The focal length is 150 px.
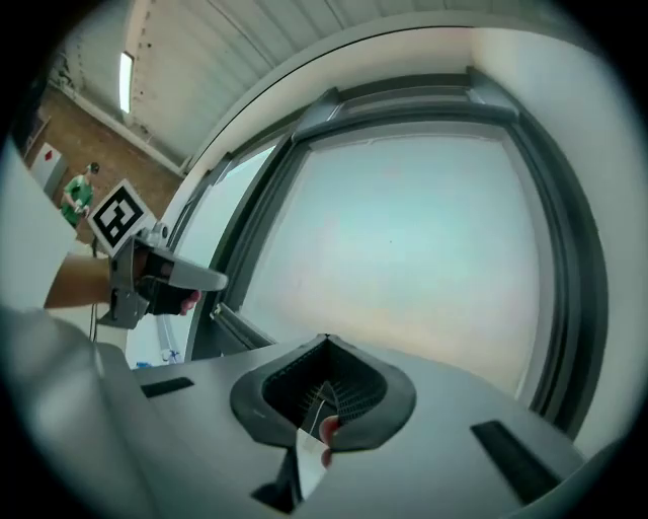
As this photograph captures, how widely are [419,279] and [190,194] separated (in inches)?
131.25

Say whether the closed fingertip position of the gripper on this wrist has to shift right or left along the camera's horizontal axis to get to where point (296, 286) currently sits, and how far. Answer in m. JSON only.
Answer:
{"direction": "left", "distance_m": 0.078}

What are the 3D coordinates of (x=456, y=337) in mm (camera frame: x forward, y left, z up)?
(206, -228, -135)

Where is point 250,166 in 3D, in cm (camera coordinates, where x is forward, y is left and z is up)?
(96.6, 57.7, 70.6)

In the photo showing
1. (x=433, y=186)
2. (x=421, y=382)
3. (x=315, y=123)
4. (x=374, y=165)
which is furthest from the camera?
(x=315, y=123)

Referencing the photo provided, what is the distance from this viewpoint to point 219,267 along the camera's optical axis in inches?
17.29

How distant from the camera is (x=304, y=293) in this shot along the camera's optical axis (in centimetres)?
38.4

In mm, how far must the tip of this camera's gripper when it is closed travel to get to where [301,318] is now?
277

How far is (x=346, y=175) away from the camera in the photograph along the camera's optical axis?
1.527 feet

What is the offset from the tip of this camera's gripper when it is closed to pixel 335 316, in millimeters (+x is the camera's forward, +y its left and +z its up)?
(219, -25, -71)

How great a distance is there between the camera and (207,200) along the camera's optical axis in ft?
4.533

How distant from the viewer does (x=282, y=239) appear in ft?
1.613

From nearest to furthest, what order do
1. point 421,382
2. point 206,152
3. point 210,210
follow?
point 421,382, point 210,210, point 206,152

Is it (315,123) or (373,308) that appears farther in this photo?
(315,123)

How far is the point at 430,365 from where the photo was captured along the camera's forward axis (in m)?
0.209

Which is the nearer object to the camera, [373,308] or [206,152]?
[373,308]

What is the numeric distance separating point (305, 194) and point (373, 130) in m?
0.345

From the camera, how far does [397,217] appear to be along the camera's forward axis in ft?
1.110

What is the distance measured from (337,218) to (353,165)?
0.726ft

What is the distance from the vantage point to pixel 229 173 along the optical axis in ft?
4.374

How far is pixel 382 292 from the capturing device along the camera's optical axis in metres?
0.300

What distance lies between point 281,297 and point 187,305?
0.255 metres

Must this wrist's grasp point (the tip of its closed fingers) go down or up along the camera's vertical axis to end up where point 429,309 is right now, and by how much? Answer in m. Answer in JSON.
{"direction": "down", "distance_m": 0.038}

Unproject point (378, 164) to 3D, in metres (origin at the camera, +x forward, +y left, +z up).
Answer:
(0.423, -0.160, 0.304)

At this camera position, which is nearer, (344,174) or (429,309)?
(429,309)

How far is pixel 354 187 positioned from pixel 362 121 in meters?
0.257

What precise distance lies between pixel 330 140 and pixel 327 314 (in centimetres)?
65.3
